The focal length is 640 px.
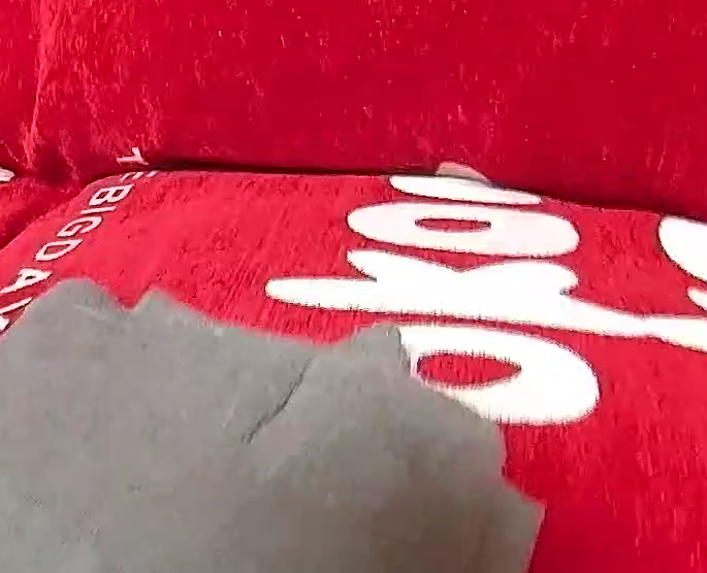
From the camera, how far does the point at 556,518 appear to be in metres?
0.20

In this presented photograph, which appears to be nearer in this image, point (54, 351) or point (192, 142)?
point (54, 351)

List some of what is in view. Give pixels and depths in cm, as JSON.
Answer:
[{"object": "folded grey knit garment", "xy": [207, 572], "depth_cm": 14.6}]

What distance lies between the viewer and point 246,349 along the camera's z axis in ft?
0.74

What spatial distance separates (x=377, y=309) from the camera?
0.30 metres

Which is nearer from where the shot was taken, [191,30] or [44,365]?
[44,365]

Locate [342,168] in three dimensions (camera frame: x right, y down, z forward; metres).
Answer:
(-0.005, -0.082, 0.437)

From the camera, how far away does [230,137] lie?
17.27 inches

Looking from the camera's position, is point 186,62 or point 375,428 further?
point 186,62

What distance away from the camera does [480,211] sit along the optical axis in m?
0.39

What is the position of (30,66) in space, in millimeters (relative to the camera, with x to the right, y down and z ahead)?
(-249, -201, 464)

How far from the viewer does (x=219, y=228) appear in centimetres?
38.9

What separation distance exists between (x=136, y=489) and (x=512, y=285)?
0.22 m

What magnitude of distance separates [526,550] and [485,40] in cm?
28.8

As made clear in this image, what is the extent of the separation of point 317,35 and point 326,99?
0.04 m

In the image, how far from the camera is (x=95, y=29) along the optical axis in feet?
1.36

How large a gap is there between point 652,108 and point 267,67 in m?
0.24

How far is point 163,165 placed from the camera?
48.2 cm
